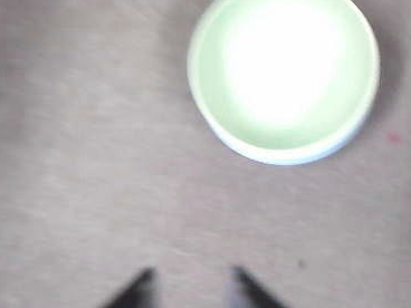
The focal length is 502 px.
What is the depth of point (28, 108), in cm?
50.1
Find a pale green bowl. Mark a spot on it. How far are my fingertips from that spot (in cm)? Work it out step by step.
Where the fingertips would meet: pixel (193, 279), depth ≈ 13.4 cm
Pale green bowl: pixel (282, 62), depth ≈ 45.4 cm
Ahead = object depth - fingertip depth = 45.4 - 13.4 = 32.0 cm
Right of the fingertips ≈ 8.0 cm
Down from the fingertips ≈ -13.4 cm
Distance = √(ahead² + right² + down²) = √(32.0² + 8.0² + (-13.4)²) = 35.6 cm
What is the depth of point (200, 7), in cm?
49.6
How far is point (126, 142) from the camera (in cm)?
47.3
